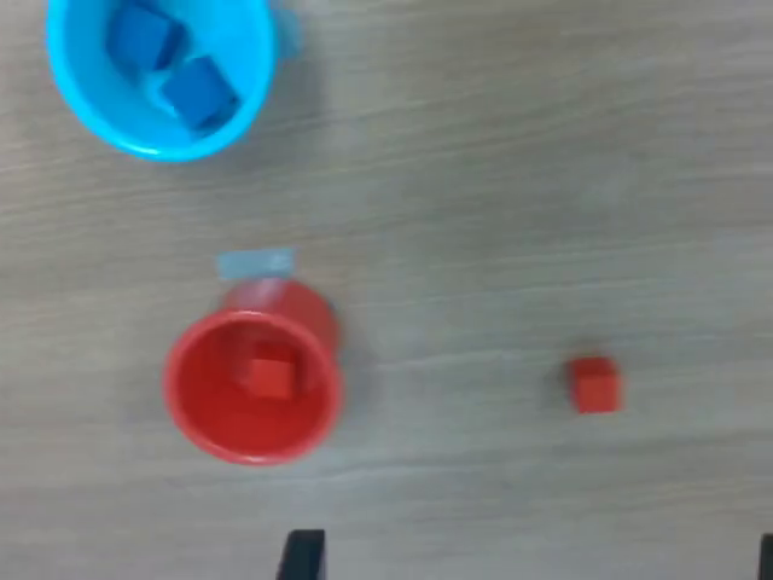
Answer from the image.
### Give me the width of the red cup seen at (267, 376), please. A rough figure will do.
9 cm.

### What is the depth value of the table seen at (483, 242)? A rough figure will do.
43 cm.

